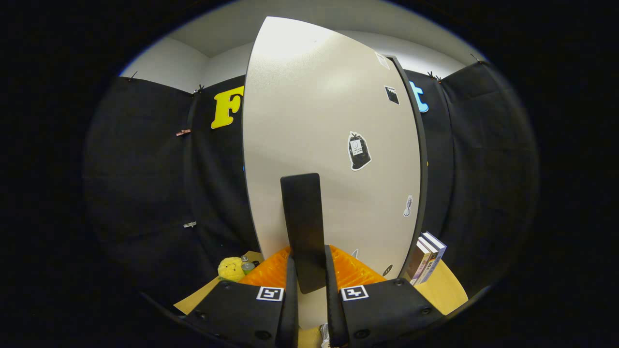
camera to the spot at (197, 208) distance pls 77.6 centimeters
What depth would a depth sensor at the camera report for the yellow plush toy at (230, 268)? 50.3 centimeters
How far off is the spot at (209, 227) from whoever took this picture? 79.8 centimeters
Let me know the depth of the spot at (218, 228). 80.5 centimeters
